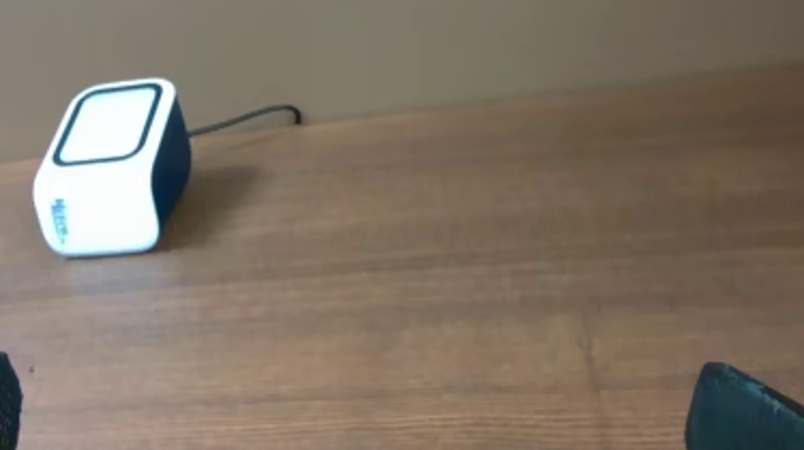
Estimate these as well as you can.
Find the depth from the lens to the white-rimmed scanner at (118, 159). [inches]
19.1 inches
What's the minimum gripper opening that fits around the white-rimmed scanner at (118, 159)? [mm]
108 millimeters
